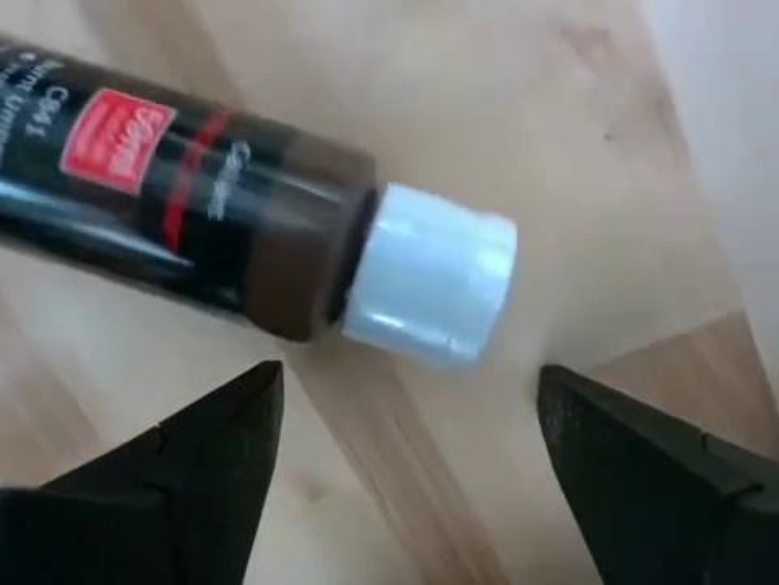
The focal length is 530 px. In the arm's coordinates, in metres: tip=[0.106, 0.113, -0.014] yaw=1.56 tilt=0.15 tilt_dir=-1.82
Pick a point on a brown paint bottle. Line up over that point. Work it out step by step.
Brown paint bottle: pixel (138, 163)
Going straight down, the gripper lands at: (419, 379)
Offset right in the image: about -0.041 m
Offset up in the image: about 0.046 m
Image right, in the arm's axes = (cos(yaw), sin(yaw)) = (cos(1.56), sin(1.56)) = (0.011, 1.000)
Image up, in the arm's axes = (-sin(yaw), cos(yaw)) = (-1.000, 0.011)
Move = offset right * image right + offset up * image up = -0.041 * (0.011, 1.000) + 0.046 * (-1.000, 0.011) = (-0.046, -0.040) m
Target = tip + move = (0.106, 0.113) + (-0.046, -0.040) = (0.060, 0.073) m
Length of the move = sqrt((-0.046)^2 + (-0.040)^2) = 0.061 m
Lined up to begin with (within 0.02 m)? 0.061 >= 0.02, so no
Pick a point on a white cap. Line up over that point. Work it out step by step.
White cap: pixel (427, 277)
Going straight down, the gripper lands at: (419, 379)
Offset right in the image: about 0.002 m
Offset up in the image: about 0.029 m
Image right, in the arm's axes = (cos(yaw), sin(yaw)) = (cos(1.56), sin(1.56)) = (0.011, 1.000)
Image up, in the arm's axes = (-sin(yaw), cos(yaw)) = (-1.000, 0.011)
Move = offset right * image right + offset up * image up = 0.002 * (0.011, 1.000) + 0.029 * (-1.000, 0.011) = (-0.029, 0.002) m
Target = tip + move = (0.106, 0.113) + (-0.029, 0.002) = (0.077, 0.115) m
Length of the move = sqrt((-0.029)^2 + 0.002^2) = 0.029 m
Lined up to begin with (within 0.02 m)? 0.029 >= 0.02, so no
